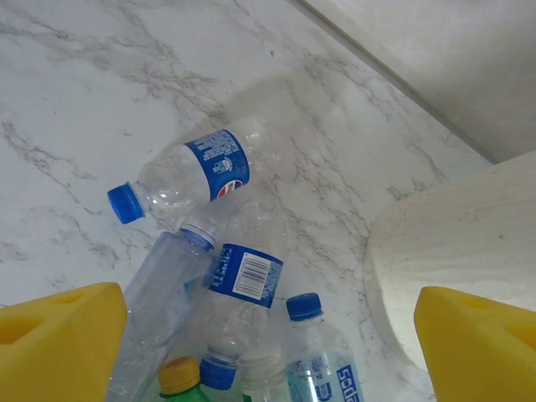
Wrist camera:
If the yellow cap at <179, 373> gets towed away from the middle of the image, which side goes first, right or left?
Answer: left
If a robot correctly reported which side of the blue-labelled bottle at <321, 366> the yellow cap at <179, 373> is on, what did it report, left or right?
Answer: left
